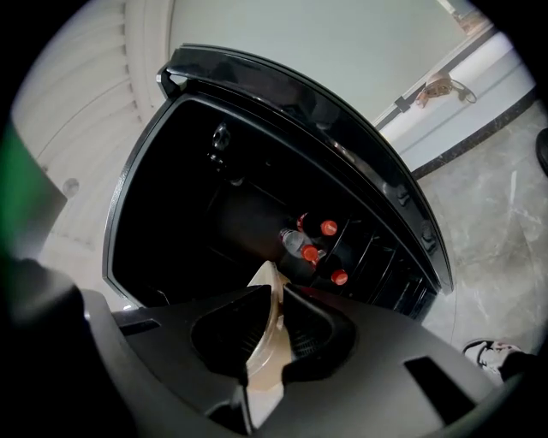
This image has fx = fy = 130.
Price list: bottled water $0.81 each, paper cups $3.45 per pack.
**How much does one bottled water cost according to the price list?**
One bottled water costs $0.81.

**Does the point at column 329, row 162 appear deeper in the image than the point at column 335, row 242? Reply YES or NO.**
NO

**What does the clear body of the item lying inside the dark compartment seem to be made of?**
It seems to be made of clear plastic.

**distance from camera to the point at column 279, row 300? (Unit: cm)**
10.2

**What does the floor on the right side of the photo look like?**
It is a pale grey floor with a marbled, stone-like pattern.

**Between the point at column 375, row 296 and the spot at column 384, row 184, which is at greater depth?**
point at column 375, row 296

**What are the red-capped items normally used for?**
They look like bottles, which are normally used for holding drinks or other liquids.

